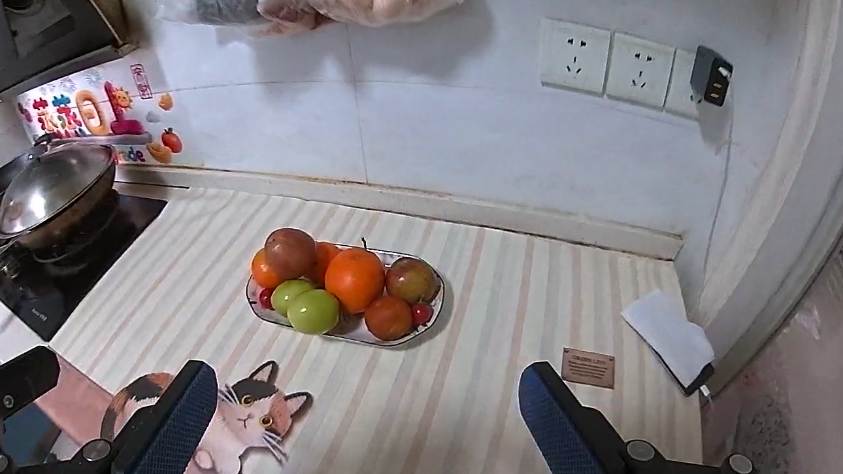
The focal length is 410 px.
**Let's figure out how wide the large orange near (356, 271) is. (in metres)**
around 0.072 metres

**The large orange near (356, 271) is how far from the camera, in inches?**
around 19.7 inches

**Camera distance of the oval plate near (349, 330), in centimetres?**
around 52.1 centimetres

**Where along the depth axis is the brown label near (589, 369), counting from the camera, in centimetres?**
around 44.3 centimetres

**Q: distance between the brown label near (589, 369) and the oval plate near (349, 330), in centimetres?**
around 31.7 centimetres

